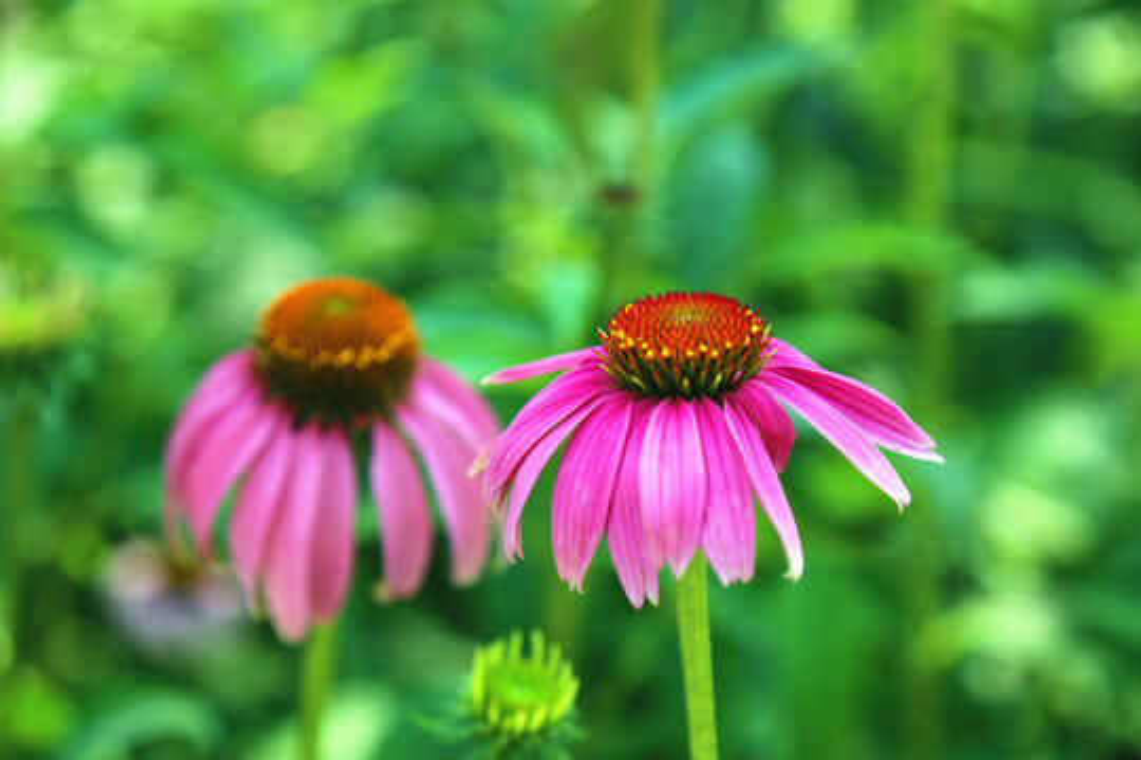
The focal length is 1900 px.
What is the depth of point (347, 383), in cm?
41.2
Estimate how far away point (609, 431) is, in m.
0.32
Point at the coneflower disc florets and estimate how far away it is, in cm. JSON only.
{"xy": [685, 345], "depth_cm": 32.6}
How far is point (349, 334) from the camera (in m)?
0.41
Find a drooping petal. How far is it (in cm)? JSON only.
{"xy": [296, 539], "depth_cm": 39.4}
